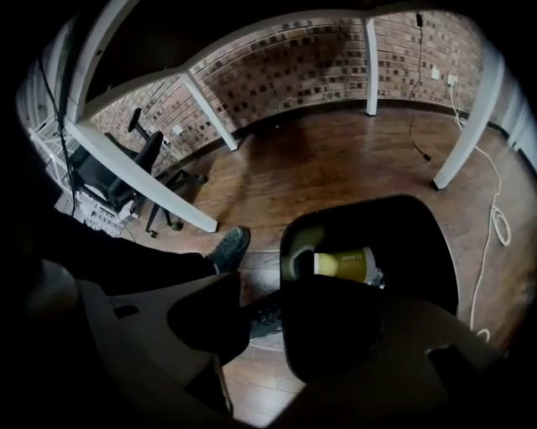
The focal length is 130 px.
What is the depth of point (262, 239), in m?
0.496
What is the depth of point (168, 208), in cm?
40.3
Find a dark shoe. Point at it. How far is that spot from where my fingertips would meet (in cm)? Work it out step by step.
Where the fingertips would meet: at (260, 271), depth ≈ 10.7 cm
Dark shoe: at (227, 248), depth ≈ 44.4 cm
Forward = object depth − fingertip depth = 44.4 − 10.7 = 33.7 cm
Right of the fingertips ≈ -14.3 cm
Down from the fingertips ≈ 8.1 cm
Straight-line distance = √(forward² + right² + down²) = √(33.7² + (-14.3)² + 8.1²) = 37.5 cm
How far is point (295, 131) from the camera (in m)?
0.790
